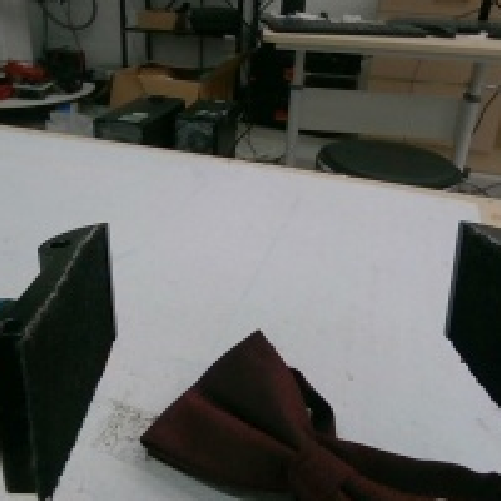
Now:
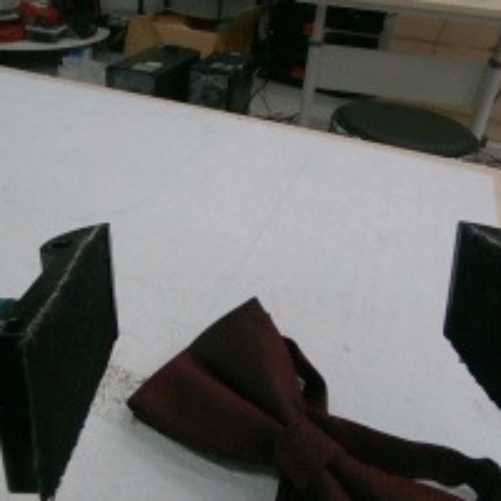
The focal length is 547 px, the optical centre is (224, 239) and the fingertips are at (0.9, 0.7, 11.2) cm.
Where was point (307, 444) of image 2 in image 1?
[320, 468]
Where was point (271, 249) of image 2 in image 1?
[270, 285]
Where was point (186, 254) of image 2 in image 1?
[187, 294]
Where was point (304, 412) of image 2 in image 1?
[314, 437]
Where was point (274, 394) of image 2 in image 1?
[284, 422]
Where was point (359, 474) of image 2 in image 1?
[372, 493]
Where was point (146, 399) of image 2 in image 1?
[158, 435]
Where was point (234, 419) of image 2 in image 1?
[246, 449]
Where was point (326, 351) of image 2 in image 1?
[331, 381]
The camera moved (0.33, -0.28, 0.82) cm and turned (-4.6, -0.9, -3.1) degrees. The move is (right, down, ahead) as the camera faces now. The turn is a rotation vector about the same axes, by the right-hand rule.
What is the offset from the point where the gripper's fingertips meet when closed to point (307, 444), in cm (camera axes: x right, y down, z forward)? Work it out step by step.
Match in image 1: (320, 468)
Lens distortion: small
Without the rotation = (320, 468) rotated by (4.6, 0.9, 3.1) degrees = (315, 423)
Disparity in y = 423 - 444 = -21 px
Pixels from centre = 423 - 239 = 184 px
Depth = (focal length * move down - pixels from centre * move ahead) / disparity = (547 * (-0.28) - 184 * 0.82) / (-21) = (-153.16 - 150.88) / (-21) = -304.04 / (-21) = 14.5 cm
Right of the camera = (x - centre x) * depth / focal length = (307 - 224) * 14.5 / 547 = 2.2 cm
Down from the camera = (y - centre y) * depth / focal length = (444 - 239) * 14.5 / 547 = 5.4 cm
From the fingertips = (right, down, depth) - fingertips = (2.2, 5.4, 14.5) - (0.9, 0.7, 11.2) = (1.3, 4.7, 3.3) cm
If I closed now, would that point be between the fingertips? no
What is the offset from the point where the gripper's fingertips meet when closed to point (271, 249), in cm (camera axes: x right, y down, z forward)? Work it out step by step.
Match in image 1: (270, 285)
Lens distortion: small
Without the rotation = (270, 285) rotated by (4.6, 0.9, 3.1) degrees = (277, 244)
Disparity in x = 277 - 271 = 6 px, too small to triangulate
Depth ≈ 28.1 cm
Right of the camera = (x - centre x) * depth / focal length = (271 - 224) * 28.1 / 547 = 2.4 cm
Down from the camera = (y - centre y) * depth / focal length = (249 - 239) * 28.1 / 547 = 0.5 cm
From the fingertips = (right, down, depth) - fingertips = (2.4, 0.5, 28.1) - (0.9, 0.7, 11.2) = (1.5, -0.2, 16.9) cm
If I closed now, would that point be between the fingertips? no
